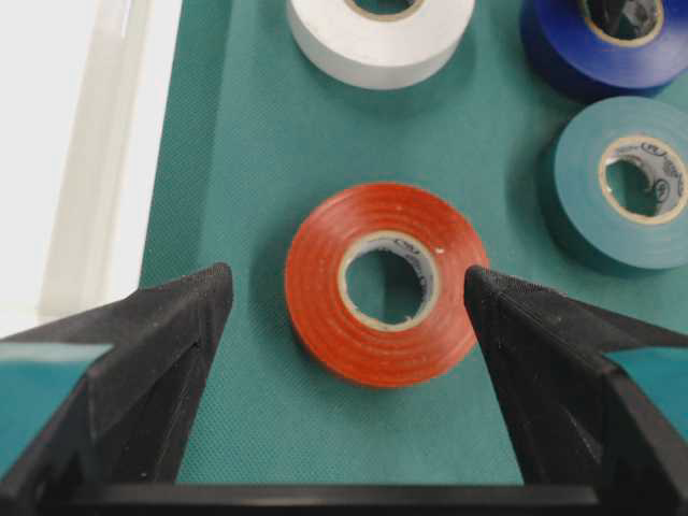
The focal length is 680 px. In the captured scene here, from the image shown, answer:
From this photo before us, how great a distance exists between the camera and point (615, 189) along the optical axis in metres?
0.28

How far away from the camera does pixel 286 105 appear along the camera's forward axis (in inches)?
10.65

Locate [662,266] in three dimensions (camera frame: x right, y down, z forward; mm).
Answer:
(121, 5, 250)

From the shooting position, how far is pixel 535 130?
28.0 centimetres

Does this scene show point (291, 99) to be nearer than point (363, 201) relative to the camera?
No

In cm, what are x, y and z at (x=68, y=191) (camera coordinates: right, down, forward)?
(-9.7, -2.2, 25.0)

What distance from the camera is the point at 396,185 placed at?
0.25 metres

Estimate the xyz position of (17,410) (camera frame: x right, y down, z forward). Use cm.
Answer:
(-4.2, 2.1, 9.1)

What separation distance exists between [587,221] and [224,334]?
5.48 inches

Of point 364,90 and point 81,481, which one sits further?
point 364,90

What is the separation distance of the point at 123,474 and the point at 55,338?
0.03m

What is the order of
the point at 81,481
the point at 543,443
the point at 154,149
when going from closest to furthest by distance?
the point at 81,481 → the point at 543,443 → the point at 154,149

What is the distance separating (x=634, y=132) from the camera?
0.27 metres

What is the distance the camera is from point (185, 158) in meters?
0.26

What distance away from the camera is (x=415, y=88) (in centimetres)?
27.9

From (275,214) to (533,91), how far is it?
0.12 meters

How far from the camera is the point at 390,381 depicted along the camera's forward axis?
0.23m

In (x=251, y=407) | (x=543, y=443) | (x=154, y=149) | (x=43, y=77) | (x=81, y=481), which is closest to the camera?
(x=81, y=481)

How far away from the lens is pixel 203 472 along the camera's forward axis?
232 millimetres

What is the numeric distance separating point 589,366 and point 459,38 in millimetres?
196

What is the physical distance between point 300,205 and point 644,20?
0.541 feet

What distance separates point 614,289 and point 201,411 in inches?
6.42

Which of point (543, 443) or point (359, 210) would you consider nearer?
point (543, 443)
